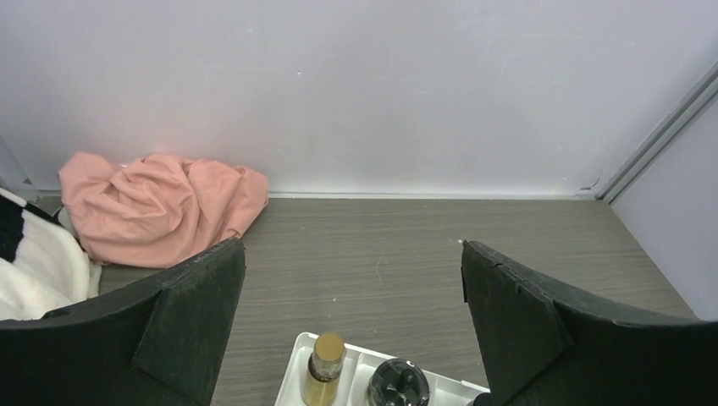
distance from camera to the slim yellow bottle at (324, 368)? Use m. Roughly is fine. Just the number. 0.36
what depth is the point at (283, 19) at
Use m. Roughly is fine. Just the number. 0.48
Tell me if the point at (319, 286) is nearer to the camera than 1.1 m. yes
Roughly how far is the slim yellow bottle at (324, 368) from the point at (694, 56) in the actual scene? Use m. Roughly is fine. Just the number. 0.76
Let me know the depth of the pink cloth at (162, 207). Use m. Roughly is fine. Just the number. 0.50
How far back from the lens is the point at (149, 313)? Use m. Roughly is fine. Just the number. 0.08
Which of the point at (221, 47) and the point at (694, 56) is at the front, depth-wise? point at (221, 47)
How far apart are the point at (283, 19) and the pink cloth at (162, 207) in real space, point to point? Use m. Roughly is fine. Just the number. 0.30
